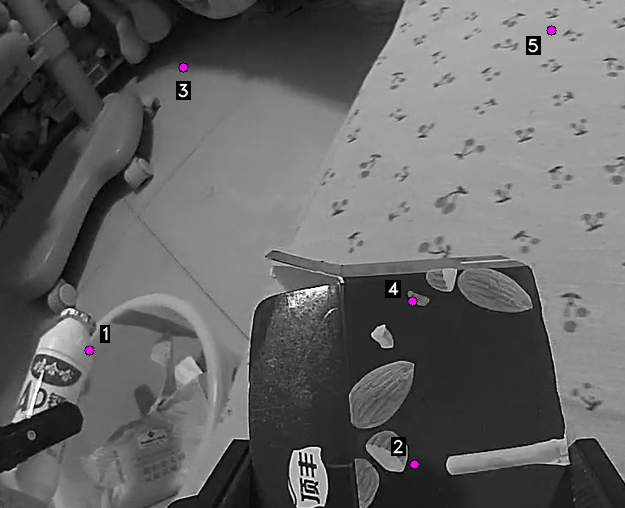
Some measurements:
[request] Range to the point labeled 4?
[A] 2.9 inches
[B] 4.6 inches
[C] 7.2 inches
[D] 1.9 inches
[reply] [B] 4.6 inches
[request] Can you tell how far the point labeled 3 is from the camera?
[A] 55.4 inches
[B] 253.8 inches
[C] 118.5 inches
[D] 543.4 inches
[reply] [A] 55.4 inches
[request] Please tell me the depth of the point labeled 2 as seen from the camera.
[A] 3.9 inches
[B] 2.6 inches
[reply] [A] 3.9 inches
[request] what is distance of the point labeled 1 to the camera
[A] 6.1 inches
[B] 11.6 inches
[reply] [B] 11.6 inches
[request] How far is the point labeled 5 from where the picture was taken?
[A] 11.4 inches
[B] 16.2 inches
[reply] [A] 11.4 inches
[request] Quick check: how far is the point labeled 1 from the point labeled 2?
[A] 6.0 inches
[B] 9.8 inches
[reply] [B] 9.8 inches
